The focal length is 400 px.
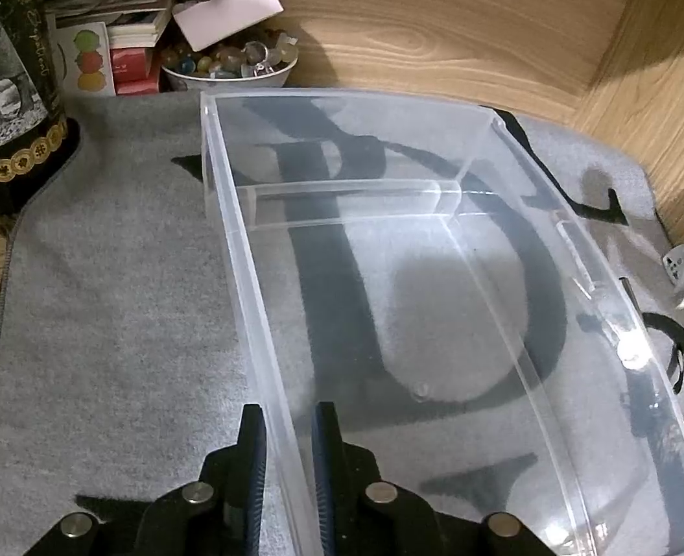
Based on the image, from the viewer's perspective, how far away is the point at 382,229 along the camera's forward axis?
0.775 feet

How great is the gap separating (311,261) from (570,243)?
0.441ft

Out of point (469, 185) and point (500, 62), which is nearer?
point (469, 185)

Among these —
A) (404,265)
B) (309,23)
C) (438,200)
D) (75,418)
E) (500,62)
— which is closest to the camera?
(75,418)

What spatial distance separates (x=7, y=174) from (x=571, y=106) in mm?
619

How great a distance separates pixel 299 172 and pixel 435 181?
90 millimetres

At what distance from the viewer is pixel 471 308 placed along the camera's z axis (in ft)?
0.713

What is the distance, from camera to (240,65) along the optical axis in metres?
0.249

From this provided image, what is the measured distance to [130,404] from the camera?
14.4 centimetres

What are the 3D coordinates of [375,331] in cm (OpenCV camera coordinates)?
(1.7, 2.6, 19.3)

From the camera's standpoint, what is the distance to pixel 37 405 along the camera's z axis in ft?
0.427

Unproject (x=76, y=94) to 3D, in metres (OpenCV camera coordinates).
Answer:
(-0.172, -0.130, 0.204)

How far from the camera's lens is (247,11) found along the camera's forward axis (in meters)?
0.235

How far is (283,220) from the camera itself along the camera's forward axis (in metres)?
0.220

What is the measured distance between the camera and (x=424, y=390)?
0.589 ft

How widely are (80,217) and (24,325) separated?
0.071 metres

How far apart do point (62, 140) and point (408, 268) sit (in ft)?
0.693

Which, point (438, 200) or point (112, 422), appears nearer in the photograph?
point (112, 422)

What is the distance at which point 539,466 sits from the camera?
168 mm

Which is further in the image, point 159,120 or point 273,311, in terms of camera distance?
point 159,120

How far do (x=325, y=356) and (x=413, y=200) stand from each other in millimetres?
121

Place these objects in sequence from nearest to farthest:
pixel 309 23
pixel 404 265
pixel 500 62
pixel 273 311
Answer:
pixel 273 311
pixel 404 265
pixel 309 23
pixel 500 62

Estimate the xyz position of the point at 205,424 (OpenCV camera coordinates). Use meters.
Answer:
(-0.055, 0.059, 0.147)
